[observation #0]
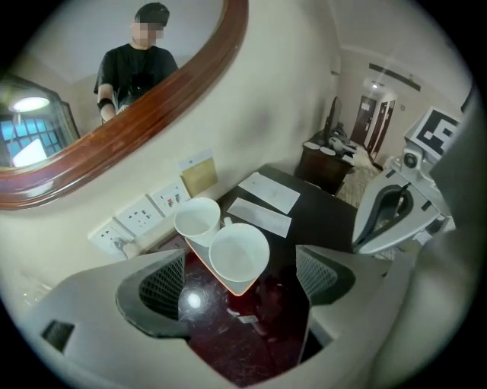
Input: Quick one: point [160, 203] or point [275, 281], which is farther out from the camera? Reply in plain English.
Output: Point [160, 203].
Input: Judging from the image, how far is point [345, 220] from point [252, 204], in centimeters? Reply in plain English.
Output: Around 34.0 cm, point to point.
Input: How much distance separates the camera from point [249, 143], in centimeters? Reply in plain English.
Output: It's about 41.2 cm away.
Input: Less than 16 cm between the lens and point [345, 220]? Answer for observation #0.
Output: no
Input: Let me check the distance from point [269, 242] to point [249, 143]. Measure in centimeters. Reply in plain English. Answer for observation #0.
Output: I get 34.7 cm.
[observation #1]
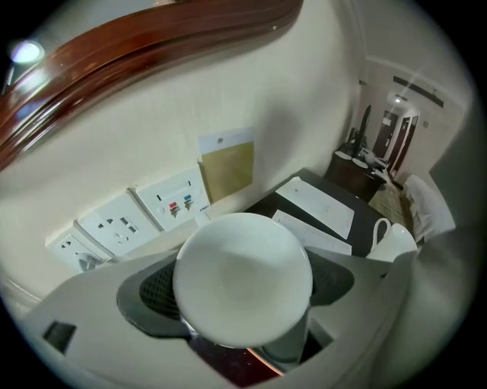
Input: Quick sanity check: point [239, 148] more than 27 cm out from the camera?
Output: no
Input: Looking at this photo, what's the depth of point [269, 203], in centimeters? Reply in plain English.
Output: 28.3 cm or so.
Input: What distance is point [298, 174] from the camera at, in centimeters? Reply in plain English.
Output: Somewhere near 38.4 cm.
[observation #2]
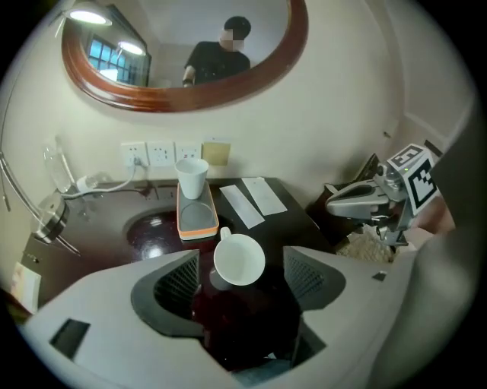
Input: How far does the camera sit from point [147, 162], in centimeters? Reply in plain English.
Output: 32.9 cm from the camera.
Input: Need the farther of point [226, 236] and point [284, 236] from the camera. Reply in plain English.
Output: It would be point [284, 236].
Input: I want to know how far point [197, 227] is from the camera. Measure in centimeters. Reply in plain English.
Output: The camera is 24.9 cm from point [197, 227].
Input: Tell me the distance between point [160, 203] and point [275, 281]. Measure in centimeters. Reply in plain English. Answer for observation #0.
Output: Somewhere around 33.3 cm.
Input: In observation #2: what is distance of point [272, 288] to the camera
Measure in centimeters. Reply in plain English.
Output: Estimated at 21.4 cm.
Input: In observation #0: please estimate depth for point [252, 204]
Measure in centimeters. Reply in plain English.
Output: About 37.8 cm from the camera.
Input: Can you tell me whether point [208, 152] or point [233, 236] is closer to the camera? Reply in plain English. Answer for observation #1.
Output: Closer: point [233, 236]
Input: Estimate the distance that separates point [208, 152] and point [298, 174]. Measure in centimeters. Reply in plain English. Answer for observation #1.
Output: Best guess: 34.3 cm.
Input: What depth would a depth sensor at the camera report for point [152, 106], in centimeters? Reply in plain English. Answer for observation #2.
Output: 22.0 cm or so.
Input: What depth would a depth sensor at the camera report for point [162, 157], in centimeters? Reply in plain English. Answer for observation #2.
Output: Roughly 34.2 cm from the viewpoint.
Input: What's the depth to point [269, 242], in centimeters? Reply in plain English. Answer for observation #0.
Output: Point [269, 242] sits about 28.5 cm away.
